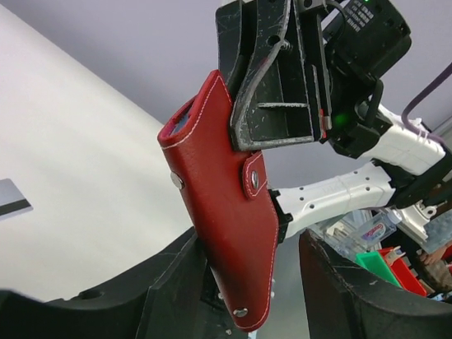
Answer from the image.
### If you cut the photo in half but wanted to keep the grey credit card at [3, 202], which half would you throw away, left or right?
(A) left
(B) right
B

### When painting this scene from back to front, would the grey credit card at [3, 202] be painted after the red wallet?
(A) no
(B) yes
A

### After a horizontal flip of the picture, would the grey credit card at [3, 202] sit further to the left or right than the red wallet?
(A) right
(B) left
A

